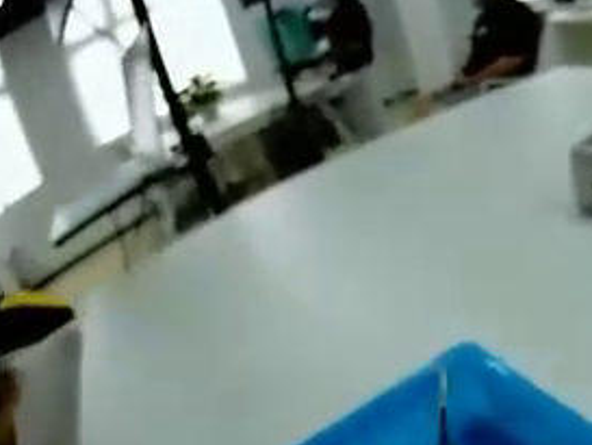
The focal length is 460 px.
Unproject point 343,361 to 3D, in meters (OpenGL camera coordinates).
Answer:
(0.032, -0.100, -0.321)

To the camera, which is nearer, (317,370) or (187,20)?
(317,370)

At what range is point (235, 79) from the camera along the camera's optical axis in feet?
13.61

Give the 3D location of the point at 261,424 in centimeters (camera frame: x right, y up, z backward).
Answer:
(-3.0, -13.5, -29.5)

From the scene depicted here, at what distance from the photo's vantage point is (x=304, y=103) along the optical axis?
81.06 inches

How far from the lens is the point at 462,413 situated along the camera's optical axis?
0.21m

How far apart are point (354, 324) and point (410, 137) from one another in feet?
1.67

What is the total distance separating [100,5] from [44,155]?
1.36 metres

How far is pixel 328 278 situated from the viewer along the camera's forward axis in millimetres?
441

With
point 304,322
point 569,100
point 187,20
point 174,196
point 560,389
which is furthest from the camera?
point 187,20

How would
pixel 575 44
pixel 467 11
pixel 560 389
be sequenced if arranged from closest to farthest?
pixel 560 389 → pixel 575 44 → pixel 467 11

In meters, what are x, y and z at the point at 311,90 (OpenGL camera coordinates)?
(0.048, 0.608, -2.084)

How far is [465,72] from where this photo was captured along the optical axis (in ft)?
6.80

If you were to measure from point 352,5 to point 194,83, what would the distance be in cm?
123.2

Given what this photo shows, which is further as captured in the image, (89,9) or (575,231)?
(89,9)

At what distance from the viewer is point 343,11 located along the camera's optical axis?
2302 mm

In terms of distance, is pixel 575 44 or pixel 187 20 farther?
pixel 187 20

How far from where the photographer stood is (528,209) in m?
0.41

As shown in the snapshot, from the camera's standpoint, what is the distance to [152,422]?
346 millimetres

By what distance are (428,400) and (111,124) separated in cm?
414.4

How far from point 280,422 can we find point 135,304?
359 mm

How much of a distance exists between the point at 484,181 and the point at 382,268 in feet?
0.62

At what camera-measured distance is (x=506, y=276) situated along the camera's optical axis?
1.085 feet
